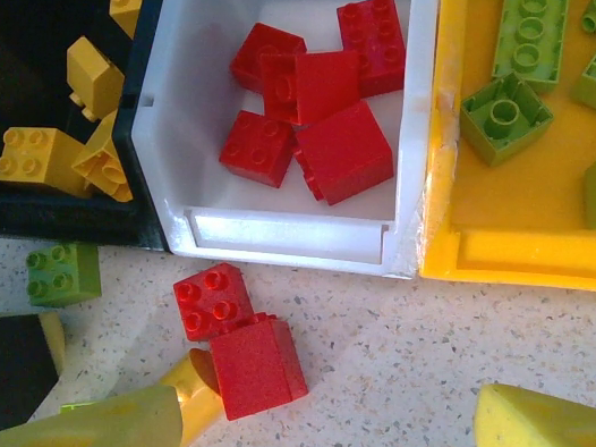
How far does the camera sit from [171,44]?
199mm

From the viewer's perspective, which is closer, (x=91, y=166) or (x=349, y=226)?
(x=349, y=226)

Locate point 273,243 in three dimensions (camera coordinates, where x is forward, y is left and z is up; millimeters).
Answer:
(206, 11, -9)

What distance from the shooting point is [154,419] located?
0.080m

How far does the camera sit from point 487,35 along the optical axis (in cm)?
24.1

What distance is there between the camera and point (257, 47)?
9.82 inches

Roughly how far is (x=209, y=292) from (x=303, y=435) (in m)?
0.085

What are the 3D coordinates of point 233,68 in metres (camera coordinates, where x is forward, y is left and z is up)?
(0.250, 0.035, 0.085)

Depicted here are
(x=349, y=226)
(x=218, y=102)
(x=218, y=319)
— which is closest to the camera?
(x=349, y=226)

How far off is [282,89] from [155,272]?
126mm

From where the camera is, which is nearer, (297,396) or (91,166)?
(297,396)

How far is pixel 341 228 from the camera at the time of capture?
19.3cm

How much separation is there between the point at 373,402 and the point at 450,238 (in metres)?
0.092

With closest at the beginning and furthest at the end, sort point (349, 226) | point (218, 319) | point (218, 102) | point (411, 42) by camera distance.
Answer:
point (411, 42) < point (349, 226) < point (218, 319) < point (218, 102)

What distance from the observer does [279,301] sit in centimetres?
23.6

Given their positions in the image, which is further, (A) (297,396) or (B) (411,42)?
(A) (297,396)

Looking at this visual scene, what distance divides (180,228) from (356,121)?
98 mm

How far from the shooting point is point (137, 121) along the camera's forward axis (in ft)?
0.624

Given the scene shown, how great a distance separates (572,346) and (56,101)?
32.5 centimetres

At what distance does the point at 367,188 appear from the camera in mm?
238

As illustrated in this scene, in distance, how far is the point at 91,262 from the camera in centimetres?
26.2

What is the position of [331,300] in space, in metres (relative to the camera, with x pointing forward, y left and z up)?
(0.230, -0.018, -0.040)

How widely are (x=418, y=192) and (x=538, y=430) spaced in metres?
0.111
